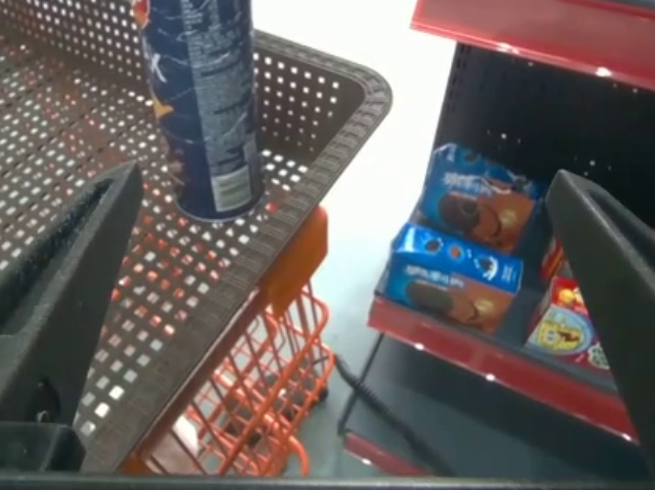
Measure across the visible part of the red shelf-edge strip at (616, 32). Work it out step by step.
Physical size ≈ 4.0 cm
Edges: (608, 75), (622, 4)
Size in pixels = √((622 - 608)² + (75 - 4)²) = 72 px
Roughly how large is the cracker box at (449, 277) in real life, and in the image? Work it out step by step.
Physical size ≈ 13.9 cm
Edges: (391, 257), (511, 299)
Size in pixels = √((511 - 391)² + (299 - 257)²) = 127 px
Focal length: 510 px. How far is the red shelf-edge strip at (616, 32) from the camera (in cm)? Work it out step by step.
Depth = focal length × physical size / size in pixels = 510 × 4.0 / 72 = 28.3 cm
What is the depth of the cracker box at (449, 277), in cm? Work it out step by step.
Depth = focal length × physical size / size in pixels = 510 × 13.9 / 127 = 55.8 cm
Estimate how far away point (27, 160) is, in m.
0.401
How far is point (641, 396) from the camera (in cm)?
9.1
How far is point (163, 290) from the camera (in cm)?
32.7
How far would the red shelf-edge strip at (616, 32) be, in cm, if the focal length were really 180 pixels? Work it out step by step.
Depth = focal length × physical size / size in pixels = 180 × 4.0 / 72 = 10.0 cm
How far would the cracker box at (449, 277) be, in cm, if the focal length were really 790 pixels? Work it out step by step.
Depth = focal length × physical size / size in pixels = 790 × 13.9 / 127 = 86.5 cm
